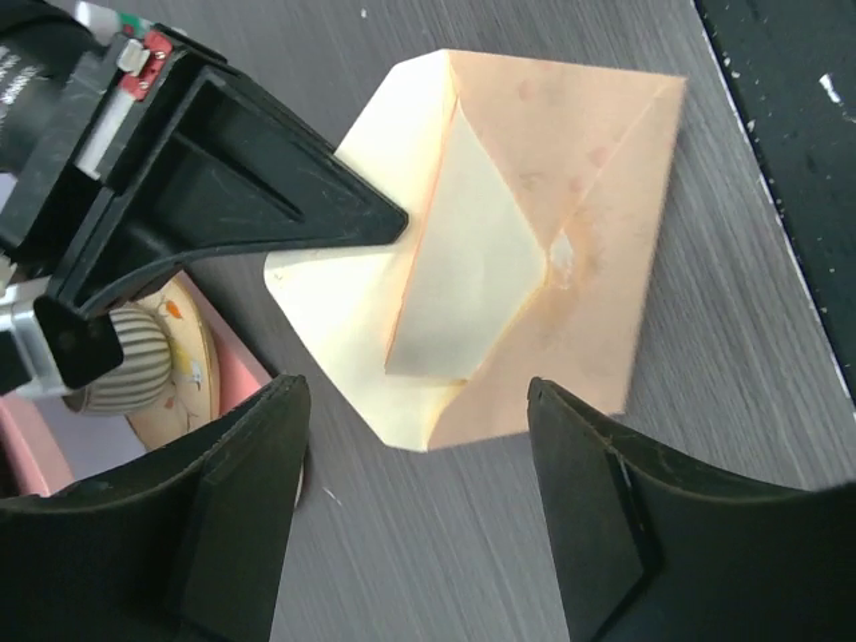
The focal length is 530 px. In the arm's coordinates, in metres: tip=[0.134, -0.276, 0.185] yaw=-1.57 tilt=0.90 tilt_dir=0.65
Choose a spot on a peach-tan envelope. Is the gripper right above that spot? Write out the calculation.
Peach-tan envelope: pixel (590, 175)
Going straight down, the gripper lands at: (555, 330)
Offset right in the picture ≈ 0.009 m
Offset up in the picture ≈ 0.064 m
Picture right, in the arm's axes = (cos(yaw), sin(yaw)) = (cos(-1.57), sin(-1.57)) = (0.001, -1.000)
Picture up, in the arm's axes = (-sin(yaw), cos(yaw)) = (1.000, 0.001)
Move = offset right × picture right + offset up × picture up = 0.009 × (0.001, -1.000) + 0.064 × (1.000, 0.001) = (0.064, -0.009) m
New position = tip + move = (0.134, -0.276) + (0.064, -0.009) = (0.198, -0.285) m
Length of the move = √(0.064² + (-0.009)²) = 0.065 m
Lined up (within 0.02 m)? 0.065 ≥ 0.02, so no
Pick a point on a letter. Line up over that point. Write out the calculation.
Letter: pixel (468, 268)
Going straight down, the gripper lands at: (555, 330)
Offset right in the picture ≈ -0.020 m
Offset up in the picture ≈ 0.028 m
Picture right, in the arm's axes = (cos(yaw), sin(yaw)) = (cos(-1.57), sin(-1.57)) = (0.001, -1.000)
Picture up, in the arm's axes = (-sin(yaw), cos(yaw)) = (1.000, 0.001)
Move = offset right × picture right + offset up × picture up = -0.020 × (0.001, -1.000) + 0.028 × (1.000, 0.001) = (0.028, 0.020) m
New position = tip + move = (0.134, -0.276) + (0.028, 0.020) = (0.162, -0.256) m
Length of the move = √(0.028² + 0.020²) = 0.034 m
Lined up already (within 0.02 m)? 0.034 ≥ 0.02, so no
